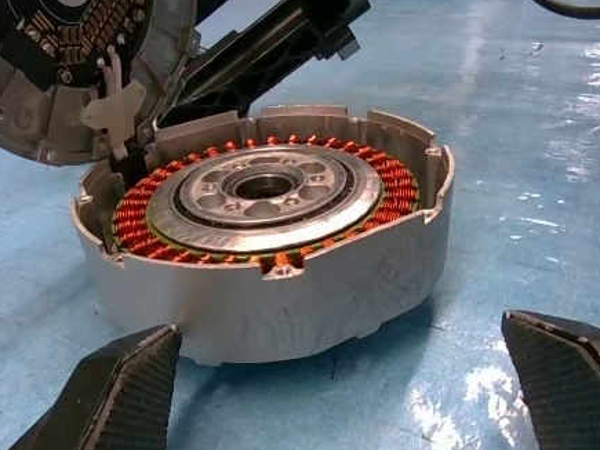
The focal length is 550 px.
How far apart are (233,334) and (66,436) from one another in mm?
39

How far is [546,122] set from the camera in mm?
229

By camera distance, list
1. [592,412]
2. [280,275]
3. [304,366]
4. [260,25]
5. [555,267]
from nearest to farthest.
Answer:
1. [592,412]
2. [280,275]
3. [304,366]
4. [555,267]
5. [260,25]

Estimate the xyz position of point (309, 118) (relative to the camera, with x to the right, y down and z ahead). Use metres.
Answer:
(0.003, -0.030, 0.158)

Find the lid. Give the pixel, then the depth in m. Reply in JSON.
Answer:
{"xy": [28, 10], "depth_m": 0.113}

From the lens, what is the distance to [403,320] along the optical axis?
128 mm

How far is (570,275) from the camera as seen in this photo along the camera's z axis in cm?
14.0

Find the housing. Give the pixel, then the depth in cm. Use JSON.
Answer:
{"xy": [262, 296], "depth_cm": 9.4}

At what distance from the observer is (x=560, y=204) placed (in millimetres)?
170

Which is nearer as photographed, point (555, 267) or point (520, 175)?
point (555, 267)

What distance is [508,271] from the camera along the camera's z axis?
0.14 meters

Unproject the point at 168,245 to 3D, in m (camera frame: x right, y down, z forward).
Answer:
(-0.028, 0.004, 0.115)

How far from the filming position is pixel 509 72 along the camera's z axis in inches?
11.31

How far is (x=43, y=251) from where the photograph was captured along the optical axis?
15.9 cm

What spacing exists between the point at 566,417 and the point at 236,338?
0.06 m

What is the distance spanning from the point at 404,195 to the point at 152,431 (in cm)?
7.5

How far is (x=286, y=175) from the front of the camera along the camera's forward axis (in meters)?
0.14

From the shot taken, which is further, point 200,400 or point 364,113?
point 364,113

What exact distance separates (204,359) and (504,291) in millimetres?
77
